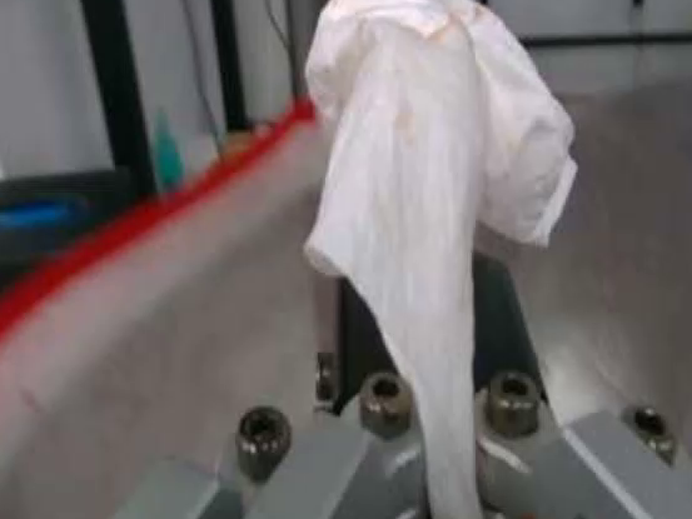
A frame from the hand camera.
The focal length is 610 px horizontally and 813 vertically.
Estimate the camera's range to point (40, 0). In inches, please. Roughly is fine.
around 30 in

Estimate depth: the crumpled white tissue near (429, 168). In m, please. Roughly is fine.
around 0.12 m

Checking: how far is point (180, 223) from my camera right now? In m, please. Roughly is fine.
around 0.19 m

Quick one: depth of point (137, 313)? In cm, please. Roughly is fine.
around 19 cm

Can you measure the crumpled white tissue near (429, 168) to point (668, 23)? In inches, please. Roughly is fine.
around 120 in

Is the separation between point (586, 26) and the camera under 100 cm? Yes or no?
no

